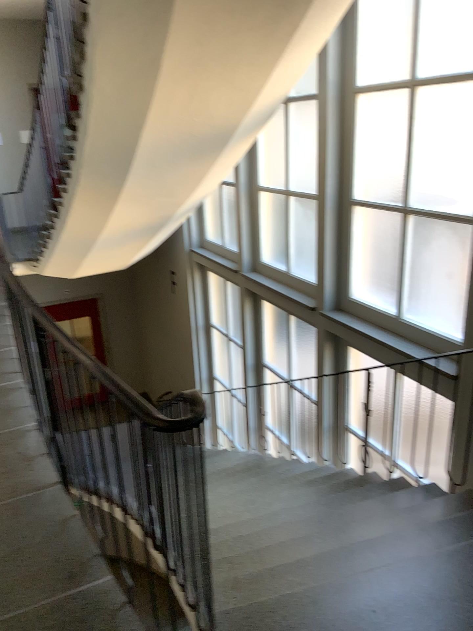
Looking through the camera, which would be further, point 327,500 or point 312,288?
point 312,288

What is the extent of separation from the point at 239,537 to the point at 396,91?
313 centimetres

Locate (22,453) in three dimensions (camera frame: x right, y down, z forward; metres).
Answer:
(-1.14, 0.77, 2.80)

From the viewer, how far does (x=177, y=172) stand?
15.4 ft

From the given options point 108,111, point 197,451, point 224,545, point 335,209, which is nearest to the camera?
point 197,451

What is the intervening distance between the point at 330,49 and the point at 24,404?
3.39 meters

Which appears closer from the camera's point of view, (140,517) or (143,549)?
(143,549)

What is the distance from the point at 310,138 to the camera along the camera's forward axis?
432 centimetres

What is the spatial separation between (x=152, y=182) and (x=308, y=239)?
151 cm

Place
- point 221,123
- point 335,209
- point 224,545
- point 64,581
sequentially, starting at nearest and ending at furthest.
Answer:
point 64,581, point 224,545, point 221,123, point 335,209

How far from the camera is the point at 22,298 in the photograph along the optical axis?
116 inches

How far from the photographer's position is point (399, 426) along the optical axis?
3557 millimetres

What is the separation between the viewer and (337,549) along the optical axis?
2320 mm

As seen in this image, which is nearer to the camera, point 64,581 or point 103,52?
point 64,581

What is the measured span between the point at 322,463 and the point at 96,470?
2.90 m

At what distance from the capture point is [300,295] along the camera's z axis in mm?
4898

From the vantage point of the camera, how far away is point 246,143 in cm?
454

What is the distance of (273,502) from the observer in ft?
11.4

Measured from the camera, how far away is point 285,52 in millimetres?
3344

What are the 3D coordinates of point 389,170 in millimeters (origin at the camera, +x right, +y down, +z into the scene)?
(1149, -1034, 3924)

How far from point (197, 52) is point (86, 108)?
1.07 meters

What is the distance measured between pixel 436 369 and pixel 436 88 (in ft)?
6.10

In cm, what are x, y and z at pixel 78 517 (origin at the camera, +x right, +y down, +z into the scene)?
(-68, 90, 227)
